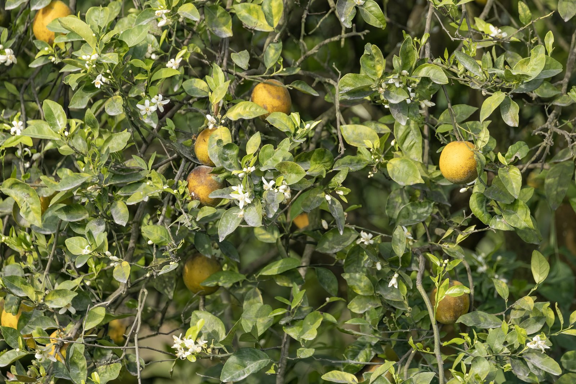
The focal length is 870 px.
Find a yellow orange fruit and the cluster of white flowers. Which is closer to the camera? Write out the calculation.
Yellow orange fruit: at (450, 306), depth ≈ 160.5 cm
Cluster of white flowers: at (188, 346), depth ≈ 144.5 cm
Depths: 144.5 < 160.5
Answer: cluster of white flowers
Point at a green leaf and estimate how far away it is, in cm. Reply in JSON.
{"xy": [480, 319], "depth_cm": 156.6}
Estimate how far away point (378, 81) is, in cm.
151.3
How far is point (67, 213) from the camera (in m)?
1.59
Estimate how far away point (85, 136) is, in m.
1.59
